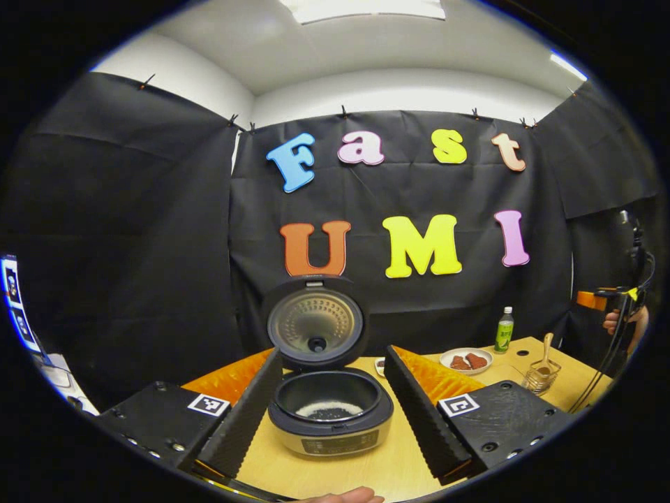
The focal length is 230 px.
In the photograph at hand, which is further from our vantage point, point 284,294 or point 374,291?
point 374,291

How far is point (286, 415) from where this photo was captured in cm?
28.2

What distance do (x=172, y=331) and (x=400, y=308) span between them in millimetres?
1014

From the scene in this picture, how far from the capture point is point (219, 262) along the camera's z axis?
3.198 feet

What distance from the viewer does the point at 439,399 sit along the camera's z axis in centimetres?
7.3

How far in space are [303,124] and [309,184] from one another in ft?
1.508

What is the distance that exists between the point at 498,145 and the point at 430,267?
94.0 centimetres

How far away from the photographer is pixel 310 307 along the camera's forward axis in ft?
1.439

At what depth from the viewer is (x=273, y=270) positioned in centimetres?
102.9

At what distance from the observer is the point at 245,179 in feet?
3.596

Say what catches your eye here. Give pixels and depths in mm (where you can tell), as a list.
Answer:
- rice cooker (330, 411)
- plate (466, 360): 633 mm
- green bottle (504, 330): 610 mm
- chopstick holder (541, 376)
- desk (384, 468)

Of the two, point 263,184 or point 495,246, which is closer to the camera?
point 495,246

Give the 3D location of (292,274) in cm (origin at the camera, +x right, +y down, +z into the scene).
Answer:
(-20.1, 12.4, 102.3)

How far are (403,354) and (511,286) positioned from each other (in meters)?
1.090

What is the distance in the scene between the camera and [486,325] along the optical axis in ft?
2.764

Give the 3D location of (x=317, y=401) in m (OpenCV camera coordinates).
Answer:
(-0.043, 0.377, 0.388)

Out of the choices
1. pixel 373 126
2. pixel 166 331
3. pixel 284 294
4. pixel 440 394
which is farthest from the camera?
pixel 373 126

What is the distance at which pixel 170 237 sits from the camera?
2.467ft
